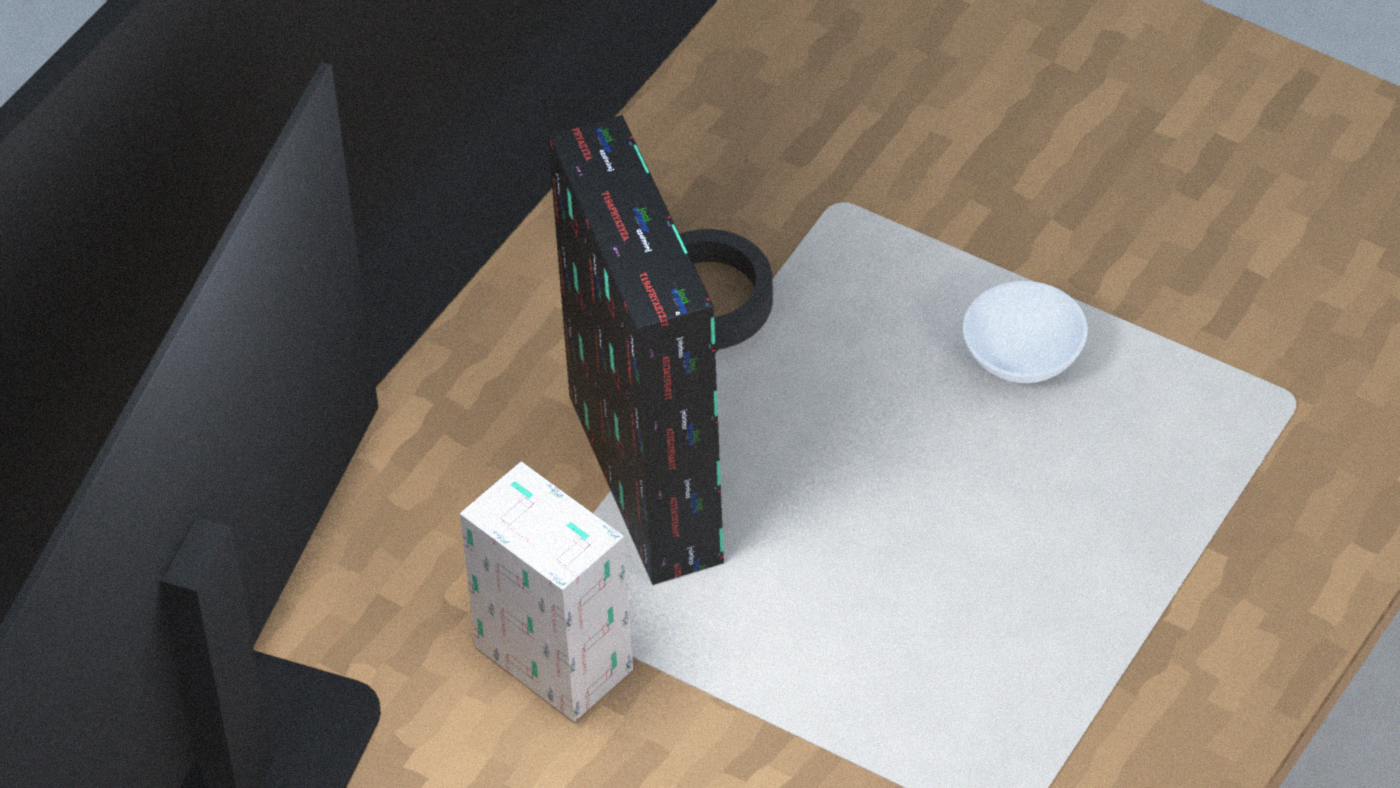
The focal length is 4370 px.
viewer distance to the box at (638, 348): 3.0 m
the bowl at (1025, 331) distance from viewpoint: 3.3 m
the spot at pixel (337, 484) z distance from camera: 3.1 m
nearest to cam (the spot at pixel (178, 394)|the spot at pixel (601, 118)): The spot at pixel (178, 394)
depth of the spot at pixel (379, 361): 3.5 m
